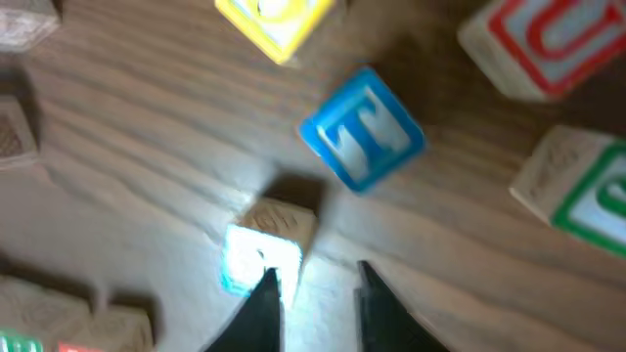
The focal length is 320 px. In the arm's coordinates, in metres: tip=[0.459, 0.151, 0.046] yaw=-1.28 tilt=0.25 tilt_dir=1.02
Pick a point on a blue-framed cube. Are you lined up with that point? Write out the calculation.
Blue-framed cube: pixel (261, 256)
Where the gripper would land: (329, 223)
Error right in the image ≈ -0.023 m
Error up in the image ≈ -0.003 m
Image right, in the arm's axes = (cos(yaw), sin(yaw)) = (cos(-1.28), sin(-1.28)) = (0.287, -0.958)
Image up, in the arm's axes = (-sin(yaw), cos(yaw)) = (0.958, 0.287)
Move = error right × image right + error up × image up = -0.023 × (0.287, -0.958) + (-0.003) × (0.958, 0.287) = (-0.009, 0.021) m
Target = tip + move = (0.459, 0.151) + (-0.009, 0.021) = (0.450, 0.172) m
Distance to move = √((-0.009)² + 0.021²) = 0.023 m
Lined up (within 0.02 m)? 0.023 ≥ 0.02, so no
